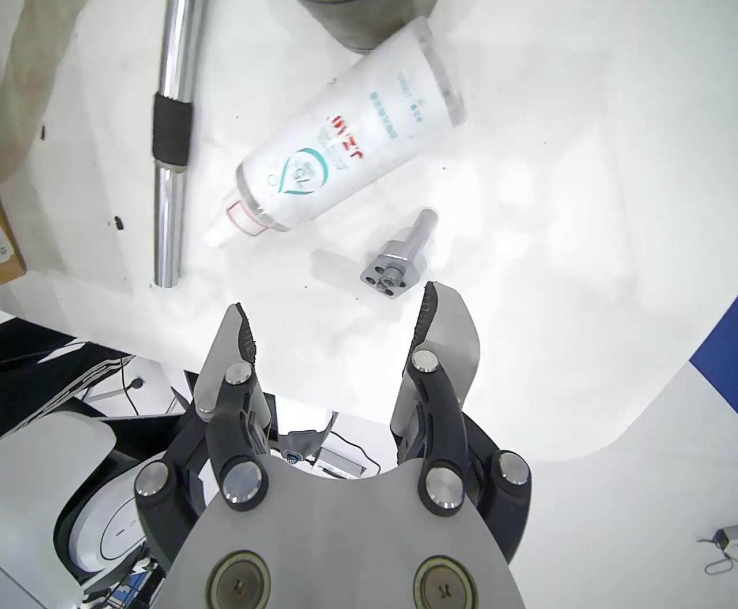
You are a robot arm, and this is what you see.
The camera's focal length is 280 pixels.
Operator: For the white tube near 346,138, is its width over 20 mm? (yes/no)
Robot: Yes.
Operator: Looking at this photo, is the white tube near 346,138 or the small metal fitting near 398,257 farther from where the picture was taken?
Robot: The small metal fitting, I'd say.
